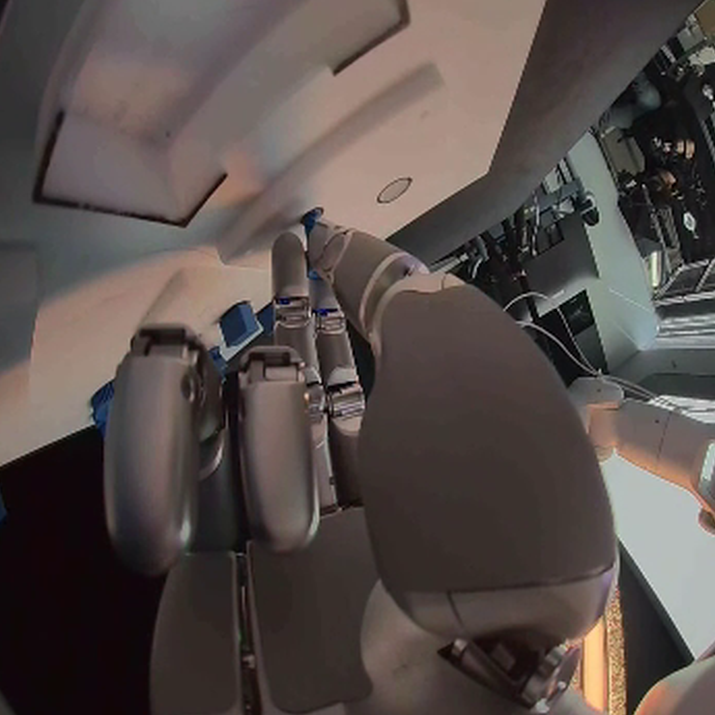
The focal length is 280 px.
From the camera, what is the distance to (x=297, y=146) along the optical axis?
8.5 centimetres

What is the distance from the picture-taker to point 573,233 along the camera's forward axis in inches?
44.39

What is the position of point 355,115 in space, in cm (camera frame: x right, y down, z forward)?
(-0.2, -6.7, 8.3)

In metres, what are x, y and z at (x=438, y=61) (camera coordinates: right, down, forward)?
(0.026, -0.083, 0.072)

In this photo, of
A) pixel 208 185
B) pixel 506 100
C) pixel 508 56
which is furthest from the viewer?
pixel 506 100

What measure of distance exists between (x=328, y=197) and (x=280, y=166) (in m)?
0.032

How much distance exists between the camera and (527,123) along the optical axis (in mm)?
153

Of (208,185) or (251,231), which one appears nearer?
(208,185)

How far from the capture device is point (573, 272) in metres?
1.155

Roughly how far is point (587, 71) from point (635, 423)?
42.8 cm

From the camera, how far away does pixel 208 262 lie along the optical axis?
118mm

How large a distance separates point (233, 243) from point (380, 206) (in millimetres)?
89

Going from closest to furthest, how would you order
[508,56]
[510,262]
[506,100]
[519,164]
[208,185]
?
[208,185] → [508,56] → [506,100] → [519,164] → [510,262]

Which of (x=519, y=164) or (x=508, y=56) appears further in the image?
(x=519, y=164)

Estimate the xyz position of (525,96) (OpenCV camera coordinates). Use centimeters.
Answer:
(9.7, -12.5, 11.7)

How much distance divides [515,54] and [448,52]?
41 millimetres

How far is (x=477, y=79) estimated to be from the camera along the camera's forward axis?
88 mm

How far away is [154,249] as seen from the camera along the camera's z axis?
8.8 centimetres

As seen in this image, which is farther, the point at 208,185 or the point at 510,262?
the point at 510,262

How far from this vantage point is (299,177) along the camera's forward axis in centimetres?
9.6

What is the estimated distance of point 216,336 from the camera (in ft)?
0.644

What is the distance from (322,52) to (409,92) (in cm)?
5.5

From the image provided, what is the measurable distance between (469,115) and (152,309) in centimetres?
17.8
